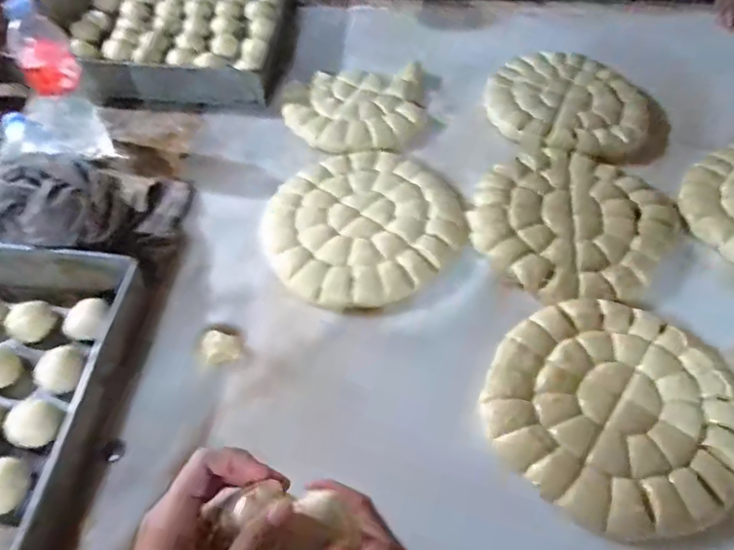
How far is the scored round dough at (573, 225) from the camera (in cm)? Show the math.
Opposite edges: (468, 224), (681, 224)
Actual size ≈ 29.0 cm
Size in pixels = 681 - 468 = 213 px
Focal length ≈ 560 px
Distance from the camera = focal length × actual size / size in pixels = 560 × 29.0 / 213 = 76.2 cm
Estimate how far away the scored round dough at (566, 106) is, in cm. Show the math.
Opposite edges: (484, 89), (649, 118)
Actual size ≈ 27.9 cm
Size in pixels = √((649 - 484)² + (118 - 89)²) = 168 px
Distance from the camera = focal length × actual size / size in pixels = 560 × 27.9 / 168 = 93.0 cm
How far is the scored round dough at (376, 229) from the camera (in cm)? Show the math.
Opposite edges: (260, 229), (468, 229)
Actual size ≈ 27.8 cm
Size in pixels = 468 - 260 = 208 px
Distance from the camera = focal length × actual size / size in pixels = 560 × 27.8 / 208 = 74.8 cm
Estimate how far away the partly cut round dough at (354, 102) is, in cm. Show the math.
Opposite edges: (281, 113), (424, 99)
Actual size ≈ 23.5 cm
Size in pixels = √((424 - 281)² + (113 - 99)²) = 144 px
Distance from the camera = focal length × actual size / size in pixels = 560 × 23.5 / 144 = 91.4 cm
